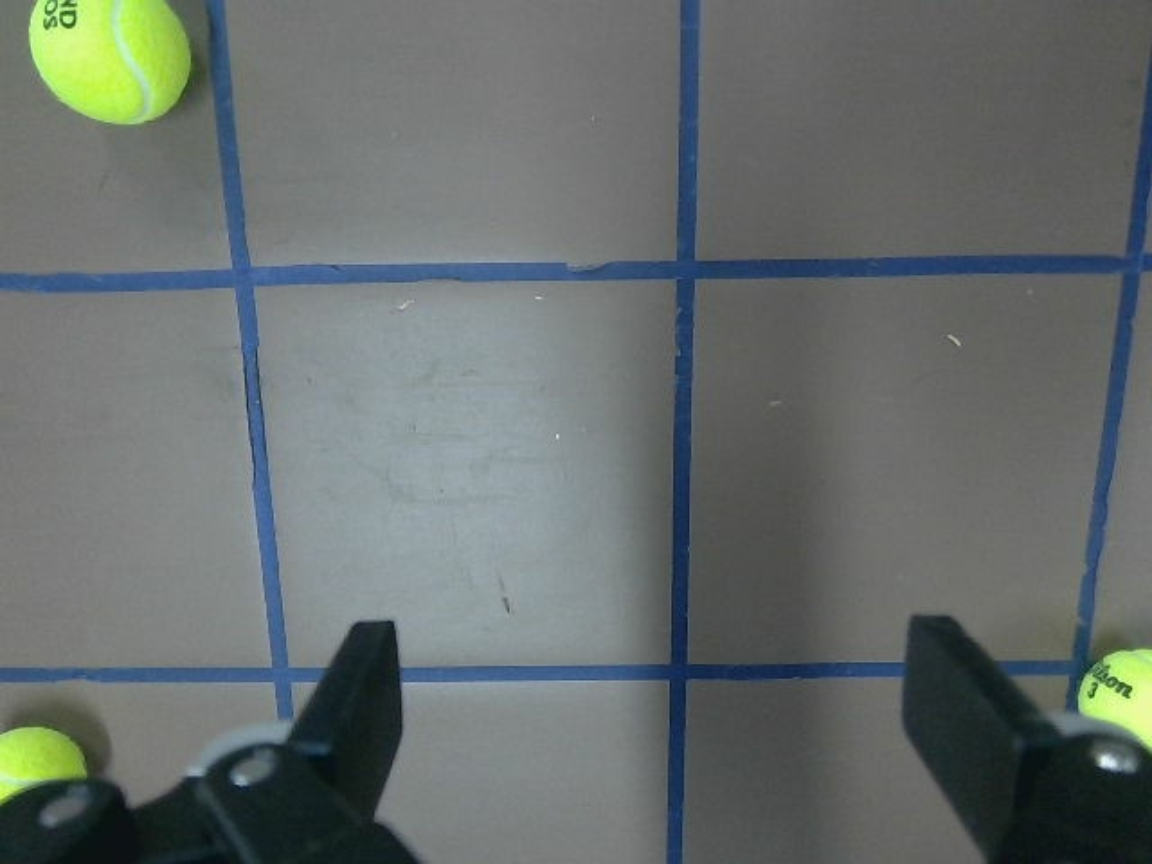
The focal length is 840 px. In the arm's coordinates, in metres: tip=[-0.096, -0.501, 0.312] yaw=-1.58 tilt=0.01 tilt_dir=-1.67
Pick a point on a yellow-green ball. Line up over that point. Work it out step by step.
Yellow-green ball: pixel (114, 58)
Where the gripper would land: (618, 382)
Error right in the image ≈ -0.226 m
Error up in the image ≈ 0.161 m
Image right, in the arm's axes = (cos(yaw), sin(yaw)) = (cos(-1.58), sin(-1.58)) = (-0.009, -1.000)
Image up, in the arm's axes = (-sin(yaw), cos(yaw)) = (1.000, -0.009)
Move = error right × image right + error up × image up = -0.226 × (-0.009, -1.000) + 0.161 × (1.000, -0.009) = (0.163, 0.225) m
New position = tip + move = (-0.096, -0.501) + (0.163, 0.225) = (0.067, -0.276) m
Distance to move = √(0.163² + 0.225²) = 0.278 m
Lined up to begin with (within 0.02 m)? 0.278 ≥ 0.02, so no
